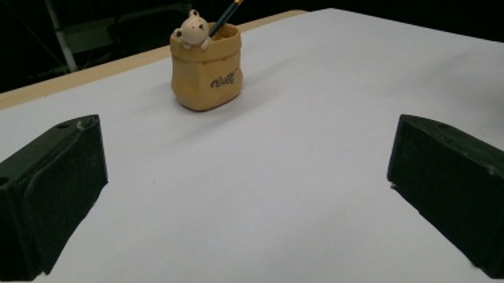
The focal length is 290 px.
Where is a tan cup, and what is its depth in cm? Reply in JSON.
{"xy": [206, 68], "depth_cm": 30.2}
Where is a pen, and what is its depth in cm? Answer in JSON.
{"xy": [230, 11], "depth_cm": 34.6}
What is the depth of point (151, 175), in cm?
25.1
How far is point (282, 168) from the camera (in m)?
0.252
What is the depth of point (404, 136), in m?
0.085
